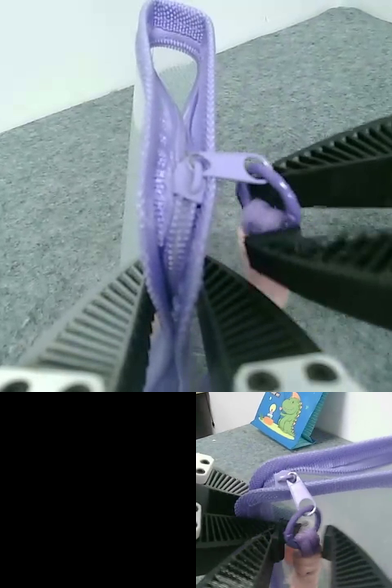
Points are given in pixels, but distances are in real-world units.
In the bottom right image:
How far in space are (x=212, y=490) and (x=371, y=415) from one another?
48.7cm

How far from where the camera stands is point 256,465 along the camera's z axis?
1.726 ft

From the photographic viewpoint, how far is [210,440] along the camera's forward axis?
25.83 inches

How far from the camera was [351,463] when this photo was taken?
13.0 cm

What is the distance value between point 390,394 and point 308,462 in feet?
1.457

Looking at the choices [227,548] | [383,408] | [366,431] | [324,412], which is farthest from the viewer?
[324,412]

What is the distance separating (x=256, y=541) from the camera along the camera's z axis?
0.107 m

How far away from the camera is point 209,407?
1.279 meters

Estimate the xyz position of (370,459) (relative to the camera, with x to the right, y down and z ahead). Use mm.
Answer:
(44, -18, 132)

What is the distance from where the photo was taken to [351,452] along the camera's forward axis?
128mm

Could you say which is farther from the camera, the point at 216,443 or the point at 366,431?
the point at 216,443

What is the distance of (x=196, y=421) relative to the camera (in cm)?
133.8

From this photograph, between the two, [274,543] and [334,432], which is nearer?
[274,543]

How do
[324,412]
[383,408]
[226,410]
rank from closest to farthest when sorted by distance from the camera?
[383,408] < [324,412] < [226,410]

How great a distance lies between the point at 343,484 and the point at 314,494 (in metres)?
0.016

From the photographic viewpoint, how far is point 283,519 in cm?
14.9

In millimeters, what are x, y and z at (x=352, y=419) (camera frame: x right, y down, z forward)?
(148, -176, 576)

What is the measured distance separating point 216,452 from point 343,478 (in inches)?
20.72

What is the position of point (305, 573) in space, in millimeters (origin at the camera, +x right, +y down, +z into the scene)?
(7, 52, 144)

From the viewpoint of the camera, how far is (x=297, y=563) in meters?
0.142

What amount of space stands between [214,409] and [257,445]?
2.463 feet

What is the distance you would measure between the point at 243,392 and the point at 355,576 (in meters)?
0.970

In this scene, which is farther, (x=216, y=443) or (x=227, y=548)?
(x=216, y=443)
